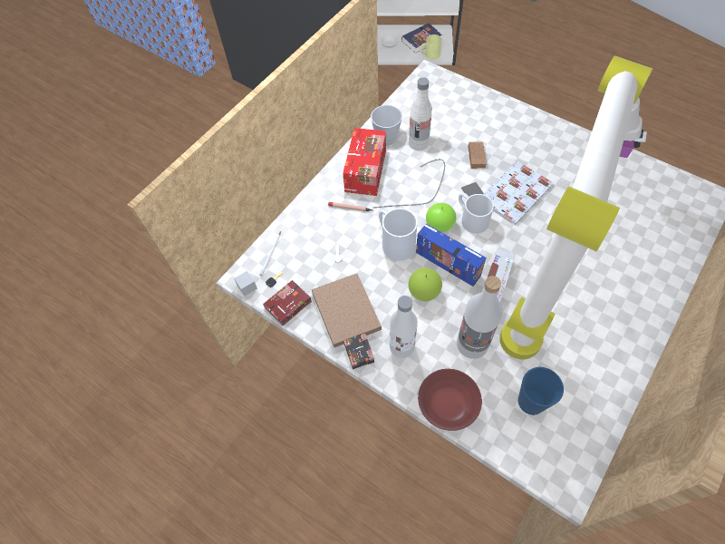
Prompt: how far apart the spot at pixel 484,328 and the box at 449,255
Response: 0.26 meters

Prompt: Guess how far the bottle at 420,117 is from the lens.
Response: 1.55 meters

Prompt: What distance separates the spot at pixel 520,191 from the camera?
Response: 1.56 meters

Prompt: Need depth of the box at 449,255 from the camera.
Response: 1.39 meters

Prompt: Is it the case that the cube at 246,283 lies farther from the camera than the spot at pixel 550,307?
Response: Yes

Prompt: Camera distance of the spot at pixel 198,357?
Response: 2.30 meters

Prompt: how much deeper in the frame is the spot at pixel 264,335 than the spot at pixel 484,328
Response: 1.15 meters

